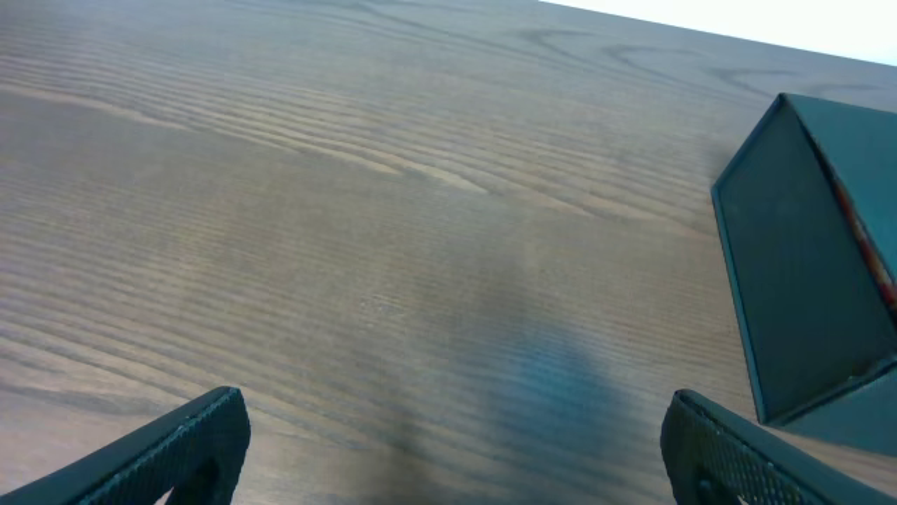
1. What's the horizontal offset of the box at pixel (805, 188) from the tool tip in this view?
184mm right.
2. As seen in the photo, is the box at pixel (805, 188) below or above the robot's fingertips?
Above.
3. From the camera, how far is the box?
Around 234mm.
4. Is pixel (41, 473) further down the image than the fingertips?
Yes.
